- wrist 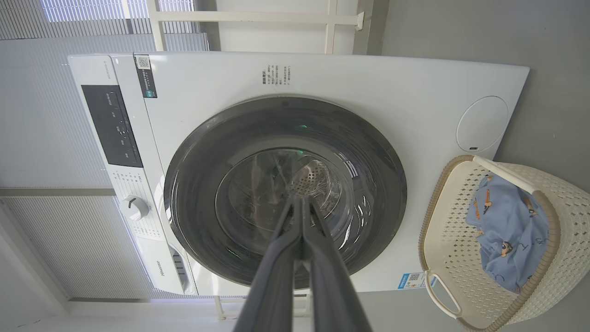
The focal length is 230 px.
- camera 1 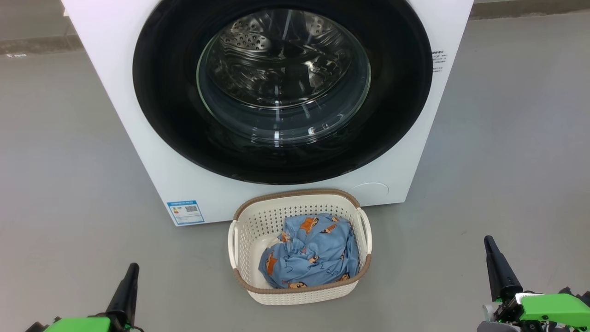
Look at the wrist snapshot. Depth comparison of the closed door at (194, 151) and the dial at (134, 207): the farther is the dial.
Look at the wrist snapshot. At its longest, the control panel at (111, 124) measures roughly 145 millimeters.
